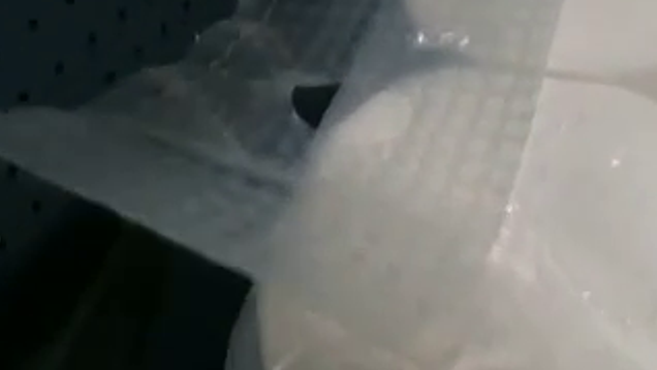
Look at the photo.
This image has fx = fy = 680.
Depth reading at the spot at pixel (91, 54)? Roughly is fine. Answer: about 390 mm
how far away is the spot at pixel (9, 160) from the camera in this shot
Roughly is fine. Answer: about 353 mm
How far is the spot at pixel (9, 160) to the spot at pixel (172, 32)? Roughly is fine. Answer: about 130 mm
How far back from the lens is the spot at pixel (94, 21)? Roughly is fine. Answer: about 385 mm
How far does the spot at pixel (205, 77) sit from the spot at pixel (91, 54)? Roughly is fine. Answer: about 66 mm
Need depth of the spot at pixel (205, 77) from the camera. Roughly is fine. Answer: about 426 mm
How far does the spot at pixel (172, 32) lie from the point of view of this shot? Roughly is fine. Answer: about 433 mm
